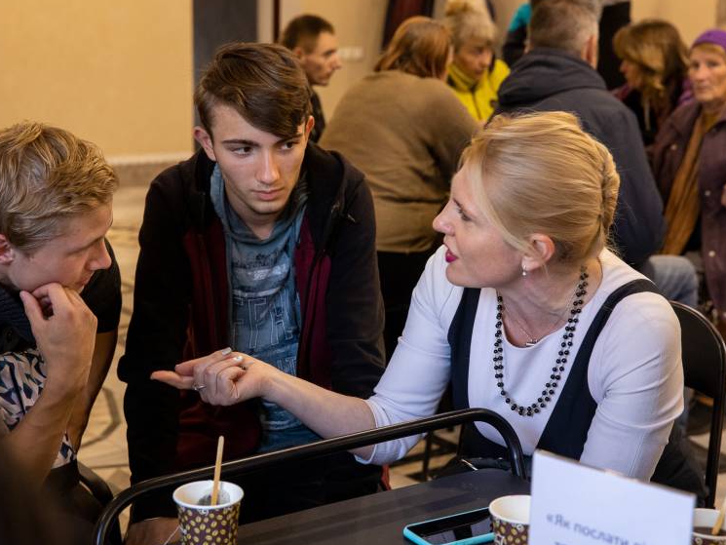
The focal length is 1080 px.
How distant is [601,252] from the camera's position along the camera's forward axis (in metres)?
1.85

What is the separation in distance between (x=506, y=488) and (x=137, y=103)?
748cm

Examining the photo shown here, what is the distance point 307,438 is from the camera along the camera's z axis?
2.23 m

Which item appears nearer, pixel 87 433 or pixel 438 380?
pixel 438 380

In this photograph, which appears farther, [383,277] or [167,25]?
[167,25]

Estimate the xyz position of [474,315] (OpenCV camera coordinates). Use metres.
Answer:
(0.19, 0.07, 1.88)

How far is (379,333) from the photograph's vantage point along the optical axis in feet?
7.45

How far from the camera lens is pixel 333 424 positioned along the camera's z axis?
185cm

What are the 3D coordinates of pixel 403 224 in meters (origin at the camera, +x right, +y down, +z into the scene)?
(0.14, -0.16, 3.58)

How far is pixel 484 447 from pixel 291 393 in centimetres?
35

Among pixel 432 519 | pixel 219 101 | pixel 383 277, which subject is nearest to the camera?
pixel 432 519

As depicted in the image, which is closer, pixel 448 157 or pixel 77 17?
pixel 448 157

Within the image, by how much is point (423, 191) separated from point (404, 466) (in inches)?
36.5

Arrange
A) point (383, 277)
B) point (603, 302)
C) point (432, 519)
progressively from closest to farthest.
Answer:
point (432, 519)
point (603, 302)
point (383, 277)

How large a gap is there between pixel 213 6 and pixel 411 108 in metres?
5.35

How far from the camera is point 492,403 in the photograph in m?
1.83

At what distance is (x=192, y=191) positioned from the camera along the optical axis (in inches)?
86.9

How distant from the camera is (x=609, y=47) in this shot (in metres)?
6.31

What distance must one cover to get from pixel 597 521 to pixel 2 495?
0.73 meters

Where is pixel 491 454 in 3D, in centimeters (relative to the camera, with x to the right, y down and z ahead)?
(22, 31, 186)

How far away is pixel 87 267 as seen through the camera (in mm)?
1860

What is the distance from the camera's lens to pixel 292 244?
2244mm

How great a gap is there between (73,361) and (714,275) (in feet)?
9.27
